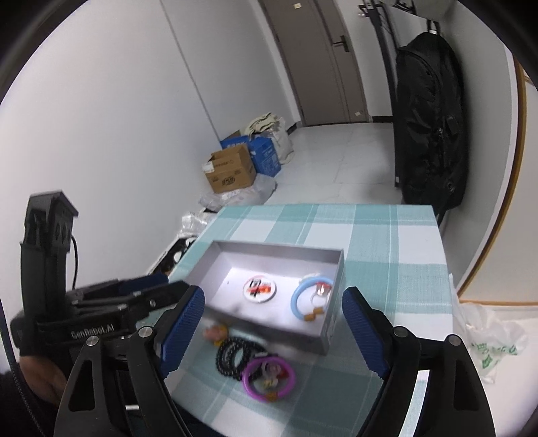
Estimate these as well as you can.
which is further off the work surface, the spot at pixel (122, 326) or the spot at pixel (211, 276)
It's the spot at pixel (122, 326).
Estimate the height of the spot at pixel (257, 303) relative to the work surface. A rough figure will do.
It's 0 cm up.
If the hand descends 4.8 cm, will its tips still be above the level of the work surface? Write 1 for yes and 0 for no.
1.
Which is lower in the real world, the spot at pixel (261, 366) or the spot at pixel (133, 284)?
It's the spot at pixel (261, 366).
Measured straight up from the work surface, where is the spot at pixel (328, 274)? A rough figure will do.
It's 2 cm up.
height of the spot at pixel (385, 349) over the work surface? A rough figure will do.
It's 14 cm up.
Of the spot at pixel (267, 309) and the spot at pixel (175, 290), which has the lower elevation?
The spot at pixel (267, 309) is lower.
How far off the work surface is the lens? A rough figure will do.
The camera is at 22 cm.
